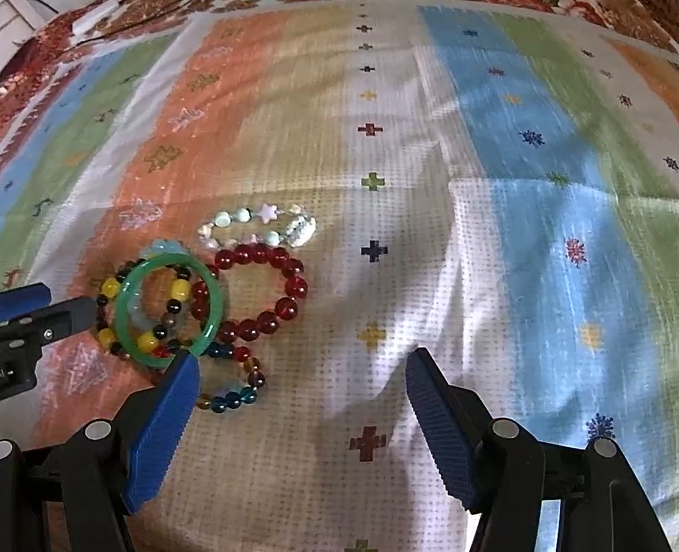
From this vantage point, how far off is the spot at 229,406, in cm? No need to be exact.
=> Approx. 19 cm
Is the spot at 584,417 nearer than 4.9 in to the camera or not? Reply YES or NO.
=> NO
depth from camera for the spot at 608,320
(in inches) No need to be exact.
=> Approx. 7 in
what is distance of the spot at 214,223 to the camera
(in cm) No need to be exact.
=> Approx. 25 cm
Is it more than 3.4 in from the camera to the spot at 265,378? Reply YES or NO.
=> YES
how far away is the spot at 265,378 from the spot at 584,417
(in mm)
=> Approx. 187 mm
